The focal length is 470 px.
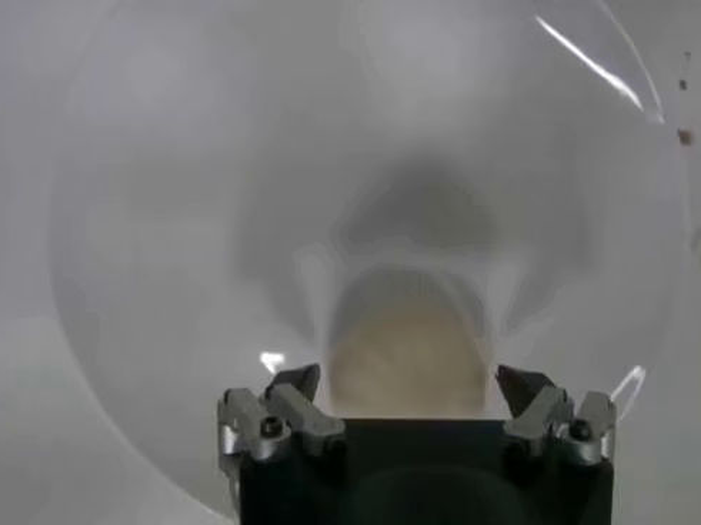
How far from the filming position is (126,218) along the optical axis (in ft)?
0.81

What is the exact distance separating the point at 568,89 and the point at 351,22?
0.12 metres

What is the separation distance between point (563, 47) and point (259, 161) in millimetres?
169

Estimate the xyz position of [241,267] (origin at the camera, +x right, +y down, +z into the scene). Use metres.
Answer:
(-0.056, 0.003, 0.248)

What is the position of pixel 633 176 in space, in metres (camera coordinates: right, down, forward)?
(0.153, -0.047, 0.240)

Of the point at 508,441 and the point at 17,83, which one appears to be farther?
the point at 17,83

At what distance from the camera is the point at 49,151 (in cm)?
25.2

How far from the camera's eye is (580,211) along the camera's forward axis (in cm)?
24.4

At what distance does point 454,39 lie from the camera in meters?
0.23

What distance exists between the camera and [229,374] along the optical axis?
0.846ft

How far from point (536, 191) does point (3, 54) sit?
0.930 feet

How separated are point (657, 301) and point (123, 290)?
0.29 metres

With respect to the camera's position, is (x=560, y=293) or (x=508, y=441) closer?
(x=508, y=441)

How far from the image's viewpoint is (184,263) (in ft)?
0.81

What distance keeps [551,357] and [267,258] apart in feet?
0.54

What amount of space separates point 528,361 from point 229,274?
0.563ft

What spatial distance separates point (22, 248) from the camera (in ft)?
0.83

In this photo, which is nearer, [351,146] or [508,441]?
[508,441]

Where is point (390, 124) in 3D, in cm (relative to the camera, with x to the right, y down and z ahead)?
(2.1, -7.0, 23.9)

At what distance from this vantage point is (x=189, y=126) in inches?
9.39

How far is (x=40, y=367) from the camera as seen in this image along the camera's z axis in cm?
25.4
